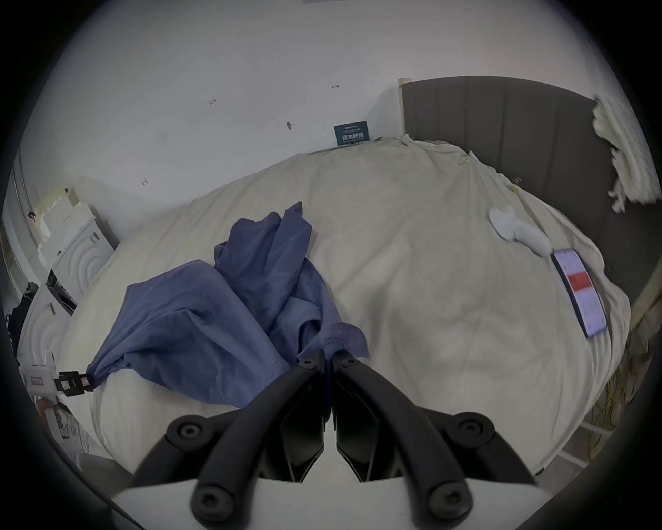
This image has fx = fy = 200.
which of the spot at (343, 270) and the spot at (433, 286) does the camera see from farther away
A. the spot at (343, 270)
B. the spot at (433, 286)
A.
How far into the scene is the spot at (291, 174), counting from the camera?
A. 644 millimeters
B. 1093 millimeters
A.
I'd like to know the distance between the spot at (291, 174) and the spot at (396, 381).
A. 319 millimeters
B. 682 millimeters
B.
